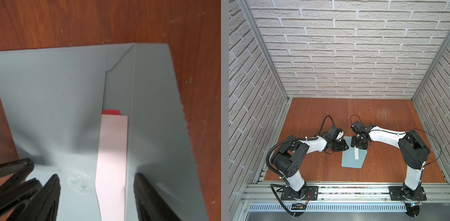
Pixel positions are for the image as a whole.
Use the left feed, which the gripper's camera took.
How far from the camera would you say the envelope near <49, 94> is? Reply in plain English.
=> The distance between the lens and the envelope near <49, 94> is 10.0 cm.
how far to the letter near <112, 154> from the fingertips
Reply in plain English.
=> The gap from the gripper tips to the letter near <112, 154> is around 2.3 cm.
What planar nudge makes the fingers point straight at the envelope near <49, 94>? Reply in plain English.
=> The end effector points straight at the envelope near <49, 94> after shifting 3.5 cm left and 5.0 cm up.
